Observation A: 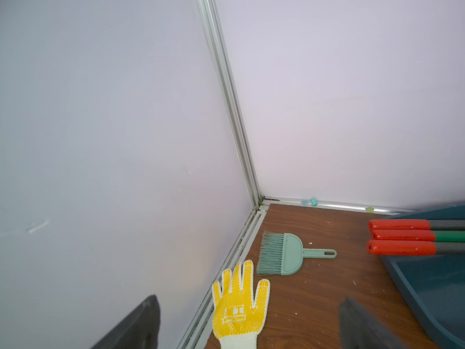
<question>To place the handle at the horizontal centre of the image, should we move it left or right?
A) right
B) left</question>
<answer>B</answer>
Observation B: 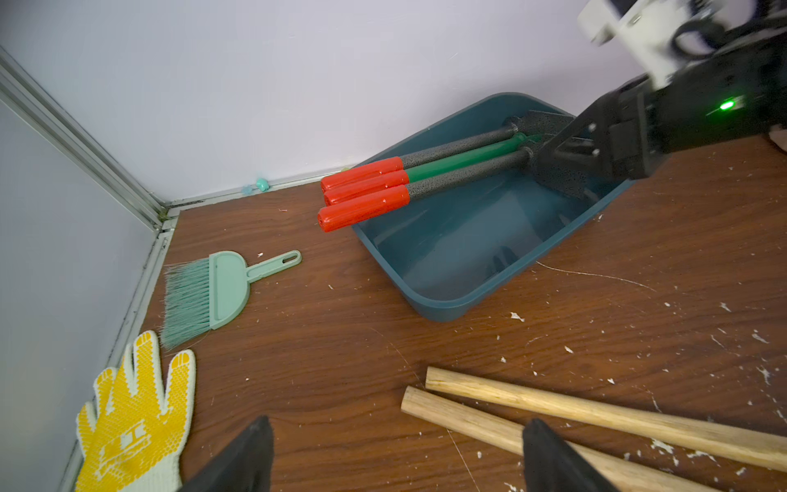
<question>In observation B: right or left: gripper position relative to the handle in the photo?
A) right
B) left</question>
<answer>A</answer>
